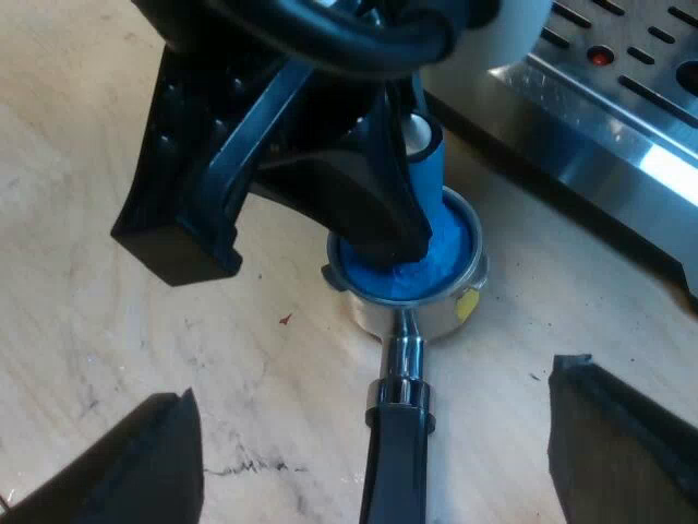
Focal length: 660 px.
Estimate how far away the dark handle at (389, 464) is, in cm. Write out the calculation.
Real size ≈ 2.0 cm
Edge pixels: (368, 463), (425, 466)
Size in pixels = √((425 - 368)² + (466 - 463)²) = 57 px
Depth = focal length × real size / size in pixels = 660 × 2.0 / 57 = 23.2 cm
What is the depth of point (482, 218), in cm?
30.2
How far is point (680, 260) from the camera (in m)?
0.259
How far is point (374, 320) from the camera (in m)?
0.259
